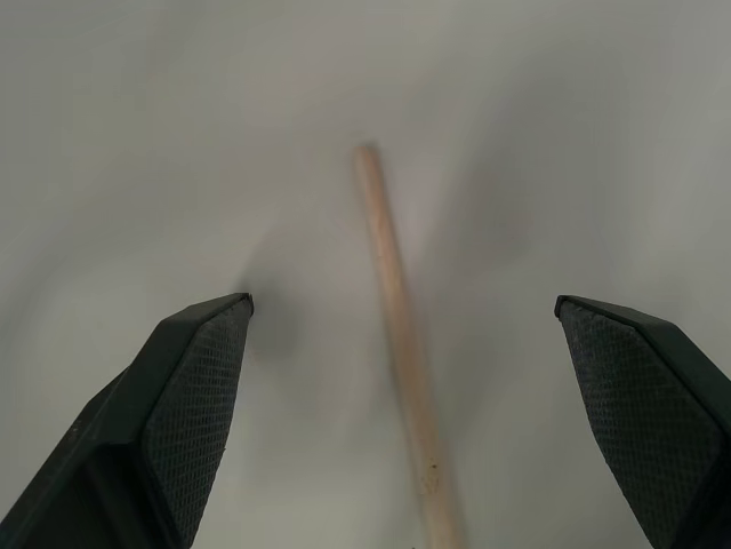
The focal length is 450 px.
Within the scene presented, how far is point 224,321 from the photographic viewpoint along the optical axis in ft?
0.28

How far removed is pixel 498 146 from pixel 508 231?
2.1cm

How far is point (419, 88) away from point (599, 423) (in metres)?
0.08

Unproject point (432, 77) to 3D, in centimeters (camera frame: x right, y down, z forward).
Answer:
(1.6, -4.8, 10.9)

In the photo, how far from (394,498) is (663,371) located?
0.233 ft

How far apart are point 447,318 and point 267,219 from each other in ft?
0.16

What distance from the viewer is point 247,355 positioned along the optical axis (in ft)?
0.35

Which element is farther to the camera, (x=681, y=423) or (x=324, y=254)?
(x=324, y=254)

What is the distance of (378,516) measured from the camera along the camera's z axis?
11.1cm

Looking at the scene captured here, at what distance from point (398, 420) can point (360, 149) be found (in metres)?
0.07

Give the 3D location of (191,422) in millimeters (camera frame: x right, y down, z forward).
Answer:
(-27, 23, 69)

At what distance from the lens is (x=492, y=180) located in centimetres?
11.3

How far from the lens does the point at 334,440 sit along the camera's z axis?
10.9 cm

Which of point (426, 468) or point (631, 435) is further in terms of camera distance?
point (426, 468)

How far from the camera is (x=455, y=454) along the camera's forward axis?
11.3cm

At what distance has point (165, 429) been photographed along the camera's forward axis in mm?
62

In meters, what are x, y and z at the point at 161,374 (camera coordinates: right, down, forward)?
(-0.029, 0.014, 0.064)

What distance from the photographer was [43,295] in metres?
0.10

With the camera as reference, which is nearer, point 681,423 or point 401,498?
point 681,423

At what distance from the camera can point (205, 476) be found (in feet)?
0.24
